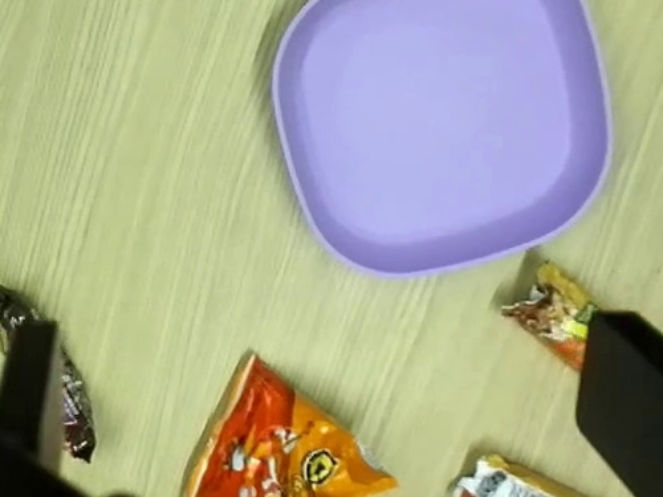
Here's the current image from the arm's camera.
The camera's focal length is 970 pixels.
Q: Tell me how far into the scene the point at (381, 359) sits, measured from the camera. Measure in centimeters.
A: 64.5 centimeters
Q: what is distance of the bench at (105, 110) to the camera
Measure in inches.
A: 22.9 inches
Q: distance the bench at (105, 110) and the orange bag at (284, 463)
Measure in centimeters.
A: 24.3 centimeters
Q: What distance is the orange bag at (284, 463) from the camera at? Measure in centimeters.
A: 60.1 centimeters
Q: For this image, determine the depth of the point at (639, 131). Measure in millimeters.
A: 631 millimeters
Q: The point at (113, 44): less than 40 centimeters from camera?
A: no
